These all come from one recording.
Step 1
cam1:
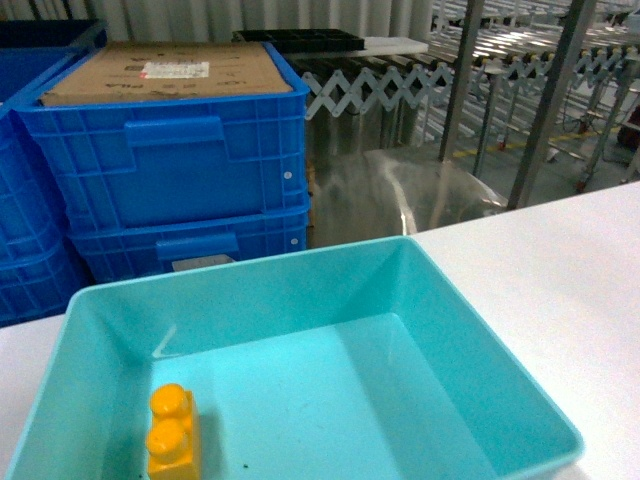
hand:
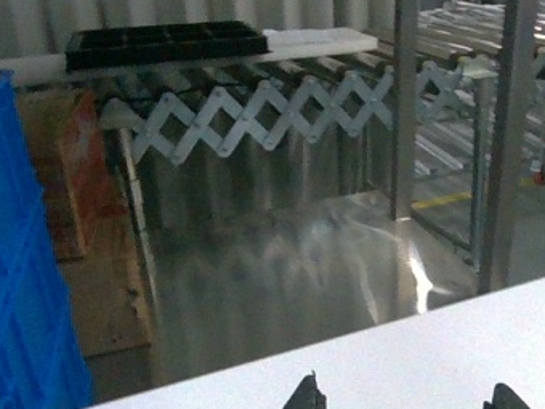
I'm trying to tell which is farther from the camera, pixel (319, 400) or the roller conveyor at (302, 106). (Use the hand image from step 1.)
the roller conveyor at (302, 106)
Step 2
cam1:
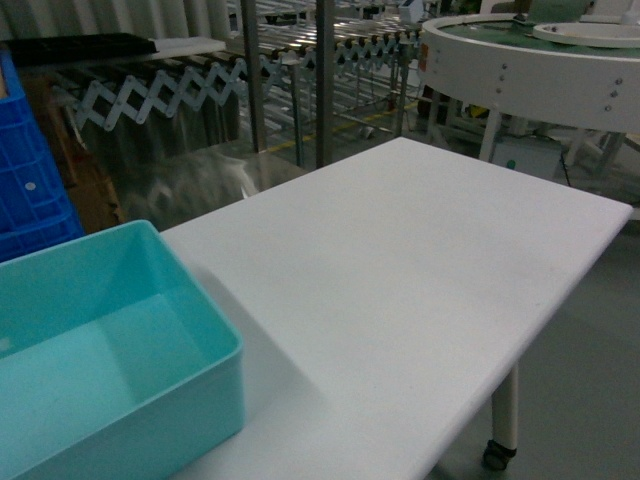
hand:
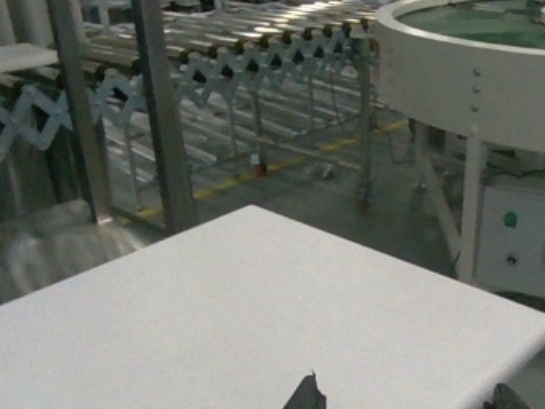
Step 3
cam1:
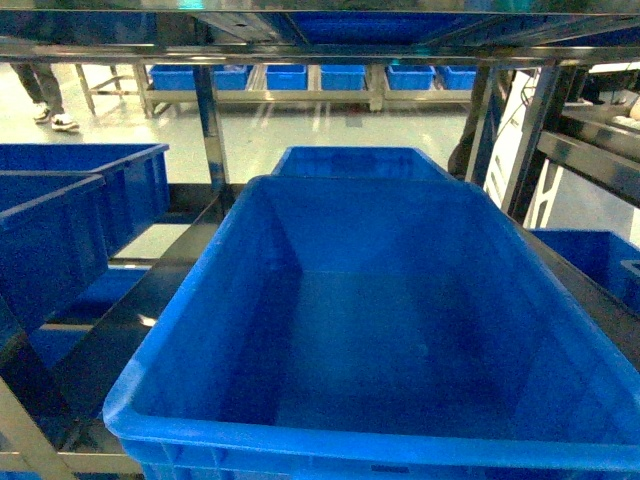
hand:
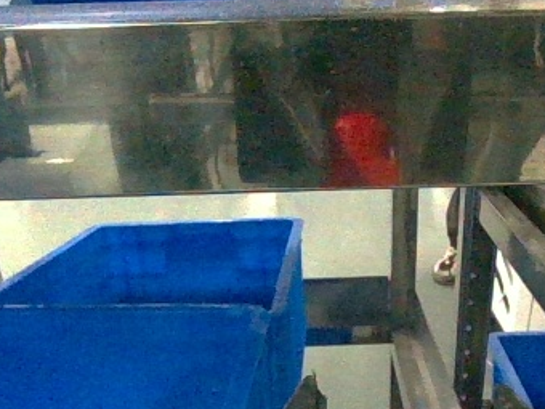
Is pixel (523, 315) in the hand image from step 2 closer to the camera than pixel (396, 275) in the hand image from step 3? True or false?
true
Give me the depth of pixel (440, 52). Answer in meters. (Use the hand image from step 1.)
1.80 meters
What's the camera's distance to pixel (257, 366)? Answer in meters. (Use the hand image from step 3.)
0.47 meters
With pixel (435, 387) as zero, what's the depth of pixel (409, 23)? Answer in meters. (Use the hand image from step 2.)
1.61 meters
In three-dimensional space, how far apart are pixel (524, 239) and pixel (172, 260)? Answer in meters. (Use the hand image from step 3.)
0.58 meters
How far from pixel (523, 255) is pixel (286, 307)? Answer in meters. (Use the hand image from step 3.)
0.25 meters
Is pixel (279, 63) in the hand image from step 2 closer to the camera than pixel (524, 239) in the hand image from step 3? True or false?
false
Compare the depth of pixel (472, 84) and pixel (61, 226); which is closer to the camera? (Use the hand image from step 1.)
pixel (61, 226)
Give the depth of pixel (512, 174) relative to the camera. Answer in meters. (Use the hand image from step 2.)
1.72 meters
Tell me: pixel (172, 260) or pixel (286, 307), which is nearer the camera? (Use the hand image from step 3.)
pixel (286, 307)
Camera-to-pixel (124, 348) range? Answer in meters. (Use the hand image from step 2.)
0.65 meters
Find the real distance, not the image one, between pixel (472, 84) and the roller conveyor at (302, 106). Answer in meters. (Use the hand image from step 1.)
0.47 meters
